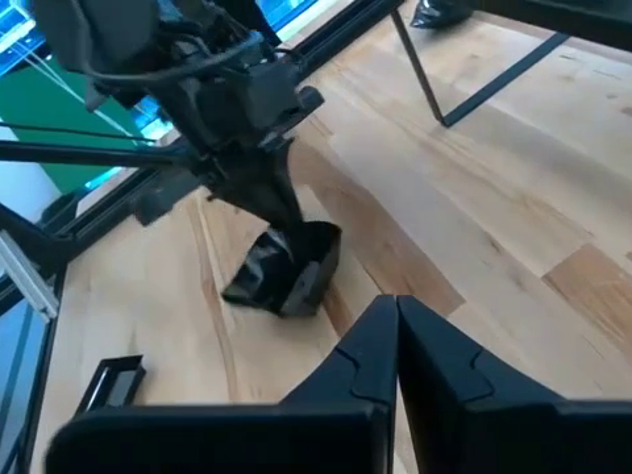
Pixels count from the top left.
Camera distance of the surface at x=37, y=116? No need to be exact.
=> ~2961 mm
closest to cam between the surface at x=427, y=246 and the surface at x=94, y=395?
=> the surface at x=427, y=246
Work out how much farther the surface at x=236, y=171 lies from the camera than the surface at x=545, y=352 does. No need to be exact.
=> ~100 mm
Say the depth of the surface at x=598, y=394. No need to be exact.
=> ~202 mm
The surface at x=133, y=20: more than 490 mm from the lens or not?
=> no
Say how far the surface at x=37, y=116 is from the surface at x=598, y=394. No need to be exact.
=> ~3488 mm
